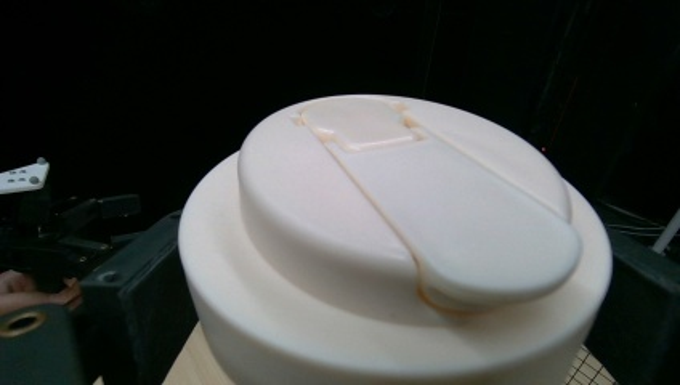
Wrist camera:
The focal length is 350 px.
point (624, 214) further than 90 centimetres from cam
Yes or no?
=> yes
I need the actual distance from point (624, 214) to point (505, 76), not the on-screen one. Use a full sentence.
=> The estimated distance from point (505, 76) to point (624, 214) is 112 centimetres.
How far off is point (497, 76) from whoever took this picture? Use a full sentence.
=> In camera coordinates, point (497, 76) has a depth of 146 centimetres.
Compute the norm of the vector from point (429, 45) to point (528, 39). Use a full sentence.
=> The direct distance between point (429, 45) and point (528, 39) works out to 38 centimetres.
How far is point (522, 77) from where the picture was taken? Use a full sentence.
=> From the viewpoint of this photo, point (522, 77) is 141 centimetres away.
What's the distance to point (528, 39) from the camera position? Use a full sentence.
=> The z-distance from the camera to point (528, 39) is 134 centimetres.
